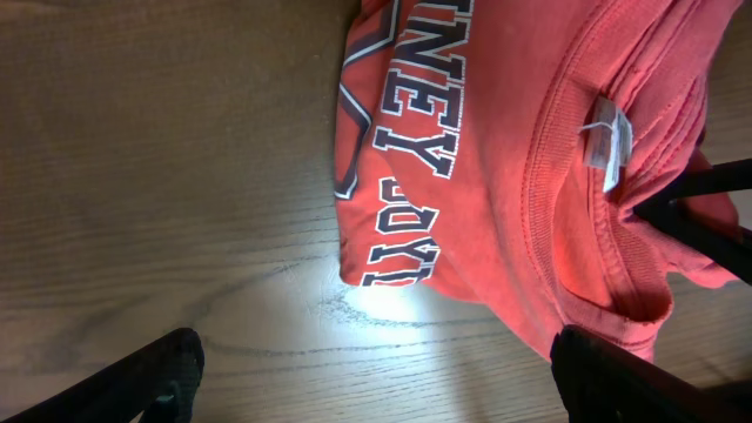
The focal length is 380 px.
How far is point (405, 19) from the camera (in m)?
0.20
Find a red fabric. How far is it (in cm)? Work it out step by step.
Location: (478, 216)
Opposite edges: (336, 172), (672, 179)
Size in pixels = sqrt((672 - 336)^2 + (179 - 172)^2) = 336 px
Real size: about 17.3 cm
Depth = focal length * real size / size in pixels = 380 * 17.3 / 336 = 19.6 cm
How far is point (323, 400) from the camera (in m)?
0.30
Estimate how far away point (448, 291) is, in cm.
28.1
